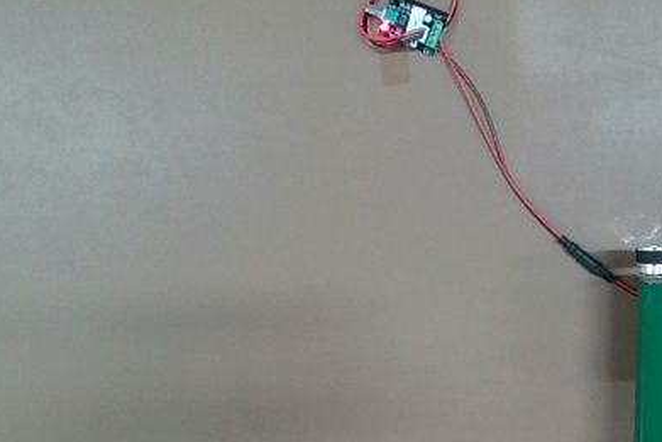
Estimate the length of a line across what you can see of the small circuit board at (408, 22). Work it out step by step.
Real size ≈ 4.7 cm
Opposite edges: (385, 13), (441, 35)
Size in the image = √((441 - 385)² + (35 - 13)²) = 60 px
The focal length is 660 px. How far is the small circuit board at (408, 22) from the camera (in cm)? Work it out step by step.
Distance = focal length · real size / size in the image = 660 · 4.7 / 60 = 51.7 cm
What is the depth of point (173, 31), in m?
0.55
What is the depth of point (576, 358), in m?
0.59
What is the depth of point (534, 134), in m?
0.55
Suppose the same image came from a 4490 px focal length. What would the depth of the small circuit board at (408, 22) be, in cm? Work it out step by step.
Distance = focal length · real size / size in the image = 4490 · 4.7 / 60 = 351.7 cm
